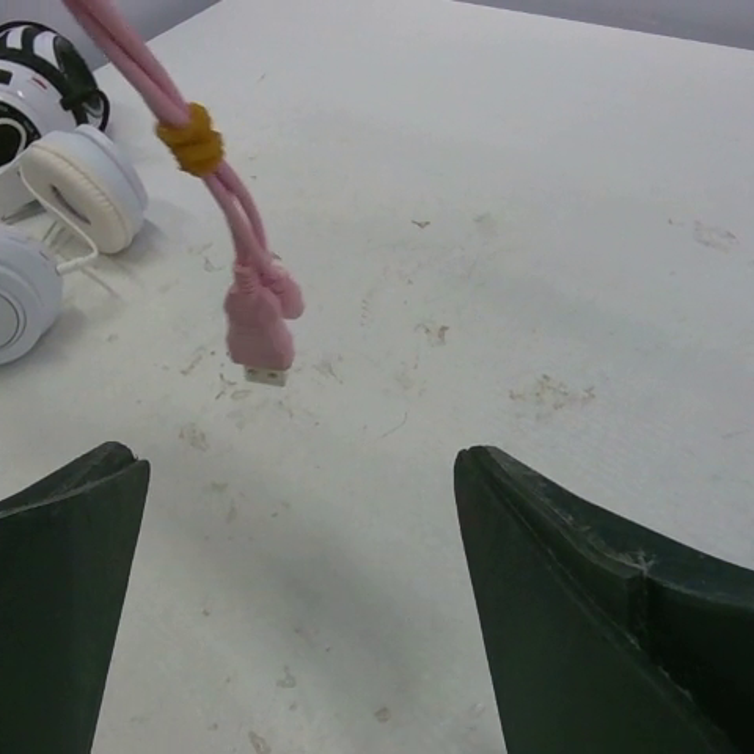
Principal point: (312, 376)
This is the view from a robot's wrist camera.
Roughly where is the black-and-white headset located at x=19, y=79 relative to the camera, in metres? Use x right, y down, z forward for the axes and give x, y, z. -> (-0.205, -0.208, 0.474)
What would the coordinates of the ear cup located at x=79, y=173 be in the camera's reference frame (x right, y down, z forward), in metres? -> (-0.140, -0.122, 0.410)
